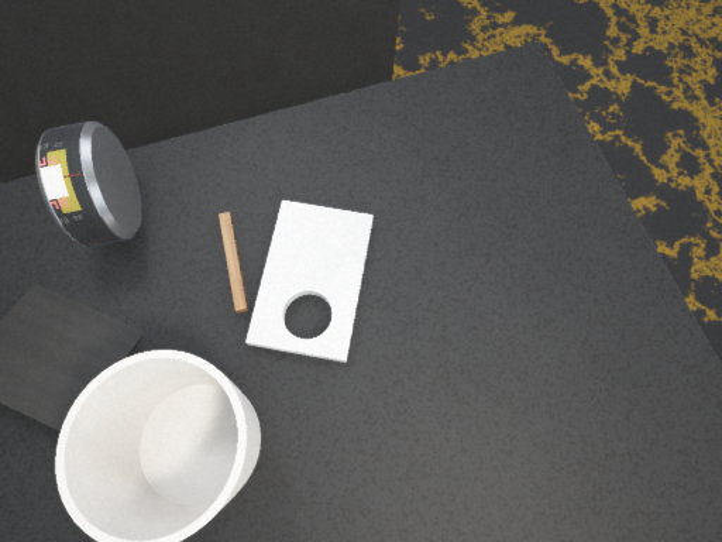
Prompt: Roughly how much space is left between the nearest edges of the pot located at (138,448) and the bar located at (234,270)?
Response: 0.049 m.

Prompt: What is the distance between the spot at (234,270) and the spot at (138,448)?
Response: 0.138 m.

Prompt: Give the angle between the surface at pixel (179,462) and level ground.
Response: 0 degrees.

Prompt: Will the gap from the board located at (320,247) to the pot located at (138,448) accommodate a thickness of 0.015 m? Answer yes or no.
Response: Yes.

